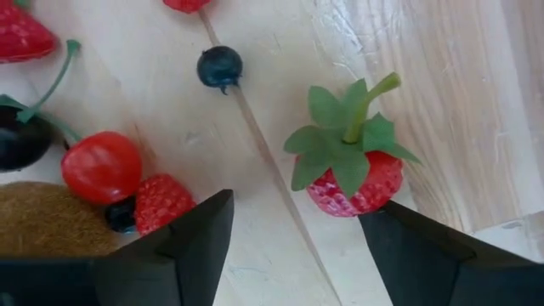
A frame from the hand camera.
[request] If the kiwi at 42,223 shifted slightly right in the frame, would the horizontal distance between the kiwi at 42,223 and the raspberry at 161,202 shrink?
A) yes
B) no
[reply] A)
[request] Sorting the image centre and the raspberry at 161,202 by x ascending, which comes first, the object or the centre?
A) the centre
B) the object
[reply] B)
[request] If I drag the kiwi at 42,223 straight away from the leafy strawberry at 353,184, which way does it move in the image, left or right?
A) left
B) right
[reply] A)
[request] If the robot grabbed at the view's centre and missed the cherry at 100,166, which way should the next attempt move, right or left?
A) right
B) left
[reply] B)
